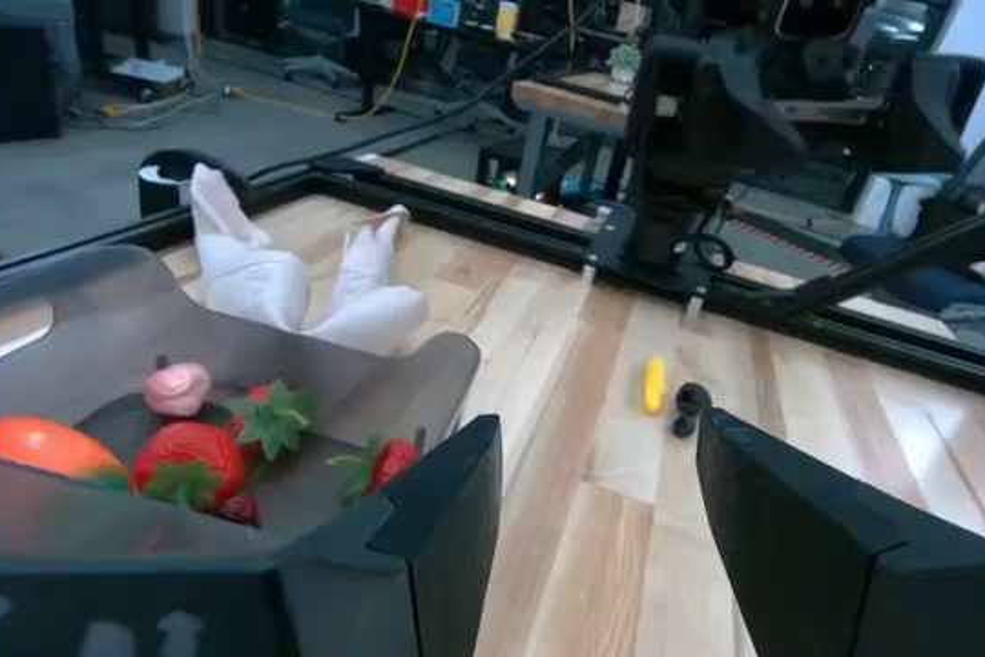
1. lateral/vertical alignment correction for the red fruit near (190,466)
Give it in m. Format: JSON Count right and down as positive.
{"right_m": -0.154, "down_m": 0.077}
2. Quick one: lateral offset from the jaws to the strawberry near (270,420)? Give it in m. Format: JSON Count right as positive.
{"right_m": -0.142}
